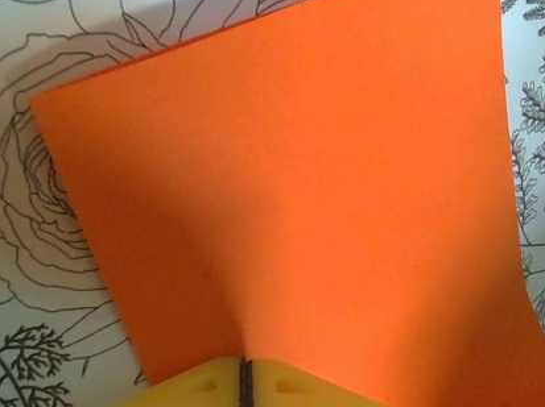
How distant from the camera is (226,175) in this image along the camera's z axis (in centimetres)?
8.4

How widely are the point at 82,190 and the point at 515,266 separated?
0.11 m

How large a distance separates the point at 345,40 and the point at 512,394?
0.369 ft

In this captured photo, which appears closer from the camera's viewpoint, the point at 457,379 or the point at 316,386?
the point at 316,386

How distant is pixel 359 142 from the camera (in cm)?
9.9

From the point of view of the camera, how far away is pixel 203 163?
0.267 ft

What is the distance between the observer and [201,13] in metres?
0.08

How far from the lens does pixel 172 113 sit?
77 mm

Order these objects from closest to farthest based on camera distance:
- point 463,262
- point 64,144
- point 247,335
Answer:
1. point 64,144
2. point 247,335
3. point 463,262

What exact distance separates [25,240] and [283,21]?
0.05 meters

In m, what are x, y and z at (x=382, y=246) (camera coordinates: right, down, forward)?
(0.022, 0.009, 0.108)

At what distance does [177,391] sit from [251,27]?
0.189ft

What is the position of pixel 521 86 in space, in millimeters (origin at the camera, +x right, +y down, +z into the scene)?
(59, -28, 125)

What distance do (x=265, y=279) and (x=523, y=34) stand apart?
0.08 meters

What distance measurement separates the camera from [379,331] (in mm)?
114

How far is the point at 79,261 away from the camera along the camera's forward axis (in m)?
0.07

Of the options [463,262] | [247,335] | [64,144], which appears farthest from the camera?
[463,262]

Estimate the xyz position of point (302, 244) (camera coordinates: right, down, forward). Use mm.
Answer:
(5, 8, 96)

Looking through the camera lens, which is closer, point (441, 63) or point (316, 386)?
point (316, 386)

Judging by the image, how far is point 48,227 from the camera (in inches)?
2.81

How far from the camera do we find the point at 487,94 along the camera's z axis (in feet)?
0.38

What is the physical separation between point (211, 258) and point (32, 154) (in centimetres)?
3.3
